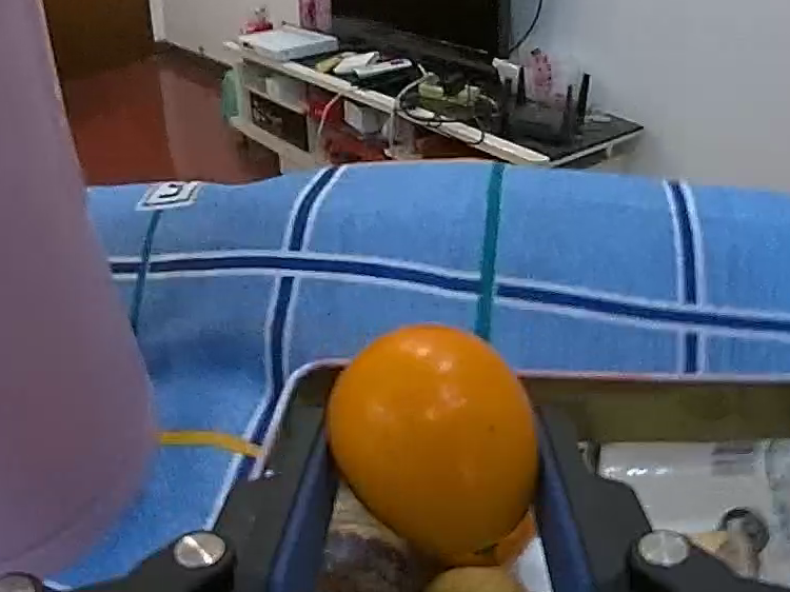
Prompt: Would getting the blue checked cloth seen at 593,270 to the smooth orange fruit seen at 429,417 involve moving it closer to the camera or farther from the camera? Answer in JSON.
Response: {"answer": "closer"}

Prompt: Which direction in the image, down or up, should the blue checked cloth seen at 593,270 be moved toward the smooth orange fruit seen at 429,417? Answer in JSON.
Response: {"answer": "down"}

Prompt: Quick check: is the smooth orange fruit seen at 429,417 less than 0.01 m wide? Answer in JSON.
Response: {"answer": false}

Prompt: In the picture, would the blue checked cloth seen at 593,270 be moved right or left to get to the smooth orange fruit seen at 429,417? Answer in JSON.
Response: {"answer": "left"}

